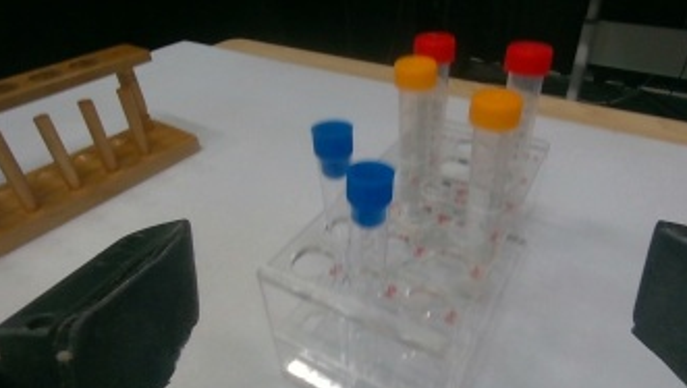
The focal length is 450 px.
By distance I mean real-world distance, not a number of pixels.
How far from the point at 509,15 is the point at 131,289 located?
2.092 m

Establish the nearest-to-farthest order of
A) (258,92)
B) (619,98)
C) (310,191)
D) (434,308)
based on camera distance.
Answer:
(434,308) → (310,191) → (258,92) → (619,98)

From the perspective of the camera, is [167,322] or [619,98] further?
[619,98]

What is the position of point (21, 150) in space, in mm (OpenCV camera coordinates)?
(-295, -40, 431)

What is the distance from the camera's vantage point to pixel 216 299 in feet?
0.863

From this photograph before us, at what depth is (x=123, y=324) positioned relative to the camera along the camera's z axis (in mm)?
65

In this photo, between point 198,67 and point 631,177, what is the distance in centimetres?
51.2

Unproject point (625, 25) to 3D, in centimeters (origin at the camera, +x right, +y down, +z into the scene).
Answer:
(92.9, -55.4, 144.5)

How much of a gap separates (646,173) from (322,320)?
30.1 cm

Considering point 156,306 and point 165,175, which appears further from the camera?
point 165,175

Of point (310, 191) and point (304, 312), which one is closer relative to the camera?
point (304, 312)

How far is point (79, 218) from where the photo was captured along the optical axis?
0.338 m

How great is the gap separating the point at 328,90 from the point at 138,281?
1.524ft

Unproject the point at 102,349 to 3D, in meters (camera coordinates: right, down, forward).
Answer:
(-0.032, 0.021, 0.061)

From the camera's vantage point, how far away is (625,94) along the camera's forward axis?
5.973 ft

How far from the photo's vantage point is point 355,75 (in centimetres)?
59.6

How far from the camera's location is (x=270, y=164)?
38.7 cm

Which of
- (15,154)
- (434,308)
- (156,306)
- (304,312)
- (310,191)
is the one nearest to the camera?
(156,306)

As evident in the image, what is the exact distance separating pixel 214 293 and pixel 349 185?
0.156 meters

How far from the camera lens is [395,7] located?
1.644 m

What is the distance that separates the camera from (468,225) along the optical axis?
0.198 metres

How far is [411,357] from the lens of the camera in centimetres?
15.7

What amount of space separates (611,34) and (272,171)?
155.6 cm
